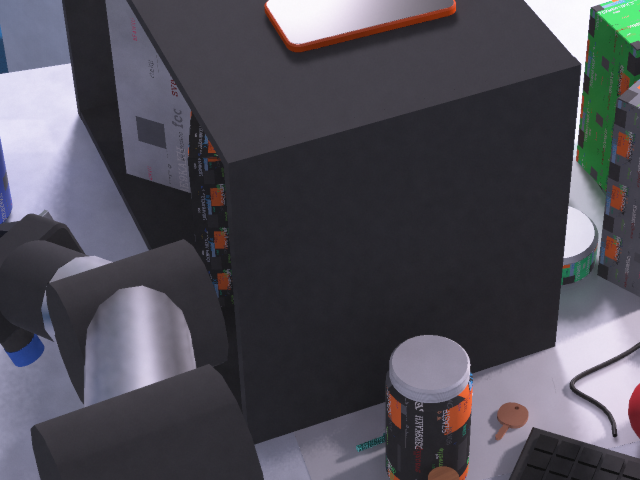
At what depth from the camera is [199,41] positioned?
1438 mm

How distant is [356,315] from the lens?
148.4 cm

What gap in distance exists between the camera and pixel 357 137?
4.458 ft

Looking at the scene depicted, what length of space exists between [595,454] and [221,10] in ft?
1.568

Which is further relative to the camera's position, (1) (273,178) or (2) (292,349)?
(2) (292,349)

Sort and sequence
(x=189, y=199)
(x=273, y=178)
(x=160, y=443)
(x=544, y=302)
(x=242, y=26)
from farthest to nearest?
(x=189, y=199)
(x=544, y=302)
(x=242, y=26)
(x=273, y=178)
(x=160, y=443)

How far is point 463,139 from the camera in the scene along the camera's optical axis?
4.608 feet

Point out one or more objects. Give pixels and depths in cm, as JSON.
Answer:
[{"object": "key", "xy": [511, 417], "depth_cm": 154.8}]

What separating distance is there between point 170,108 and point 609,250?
42.9 cm

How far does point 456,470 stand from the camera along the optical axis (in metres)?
1.473

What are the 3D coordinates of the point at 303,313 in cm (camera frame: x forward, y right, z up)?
(145.8, -1.3, -5.9)

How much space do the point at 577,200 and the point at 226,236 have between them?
37.7 centimetres

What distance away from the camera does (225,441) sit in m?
0.972

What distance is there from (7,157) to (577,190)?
22.52 inches

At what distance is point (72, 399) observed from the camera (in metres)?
1.581

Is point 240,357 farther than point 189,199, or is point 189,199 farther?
point 189,199

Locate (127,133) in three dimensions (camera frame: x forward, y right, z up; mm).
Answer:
(1748, -186, 103)

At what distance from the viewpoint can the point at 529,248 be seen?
151.7 cm
